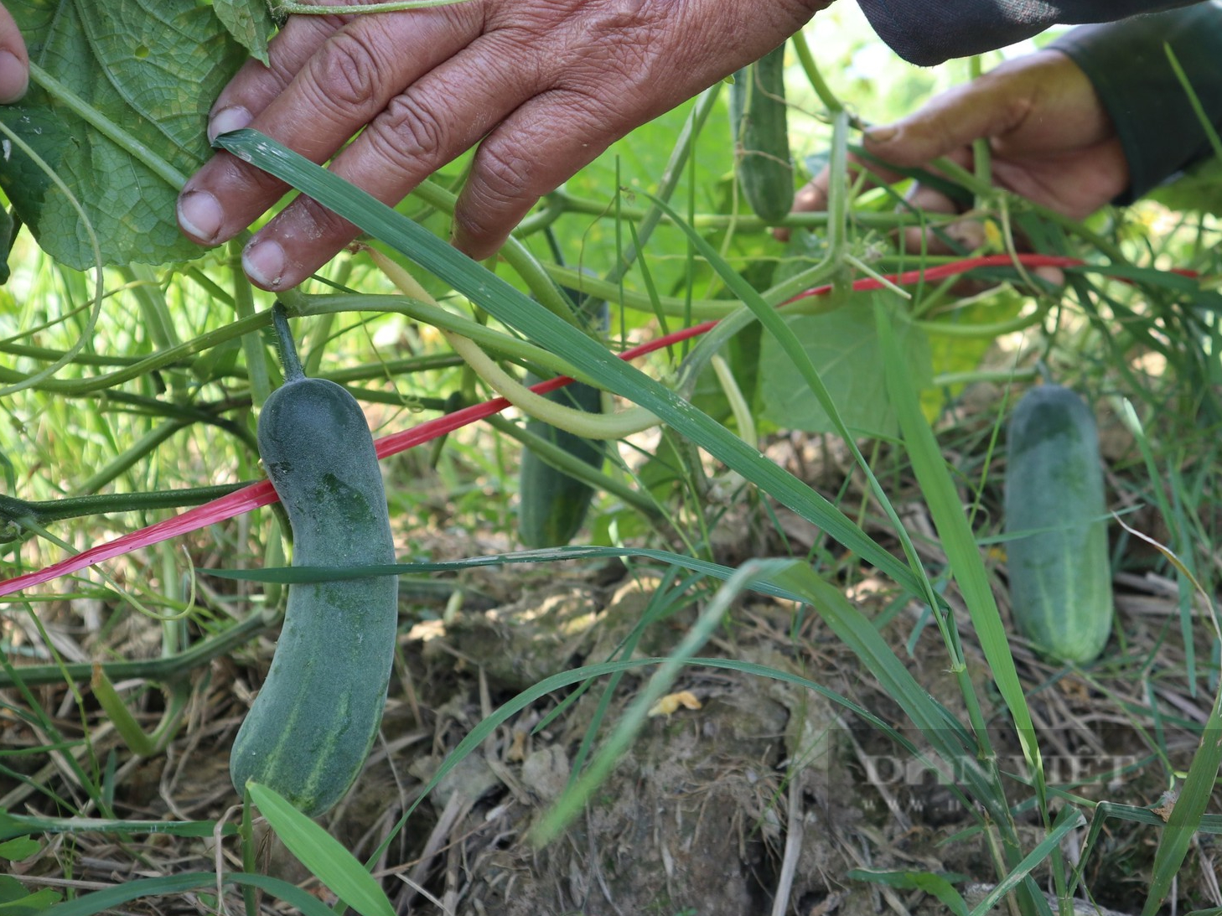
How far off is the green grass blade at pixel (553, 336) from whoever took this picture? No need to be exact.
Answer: 0.39 metres
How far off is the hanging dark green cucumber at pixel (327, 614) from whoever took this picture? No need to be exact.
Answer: 0.40 metres
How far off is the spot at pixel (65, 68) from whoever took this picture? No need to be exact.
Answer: 0.43 metres
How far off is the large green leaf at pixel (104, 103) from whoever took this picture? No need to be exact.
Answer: 0.43 metres
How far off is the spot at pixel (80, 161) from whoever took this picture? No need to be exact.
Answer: 0.42 metres
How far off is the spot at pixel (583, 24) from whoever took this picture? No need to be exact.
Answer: 0.48 metres
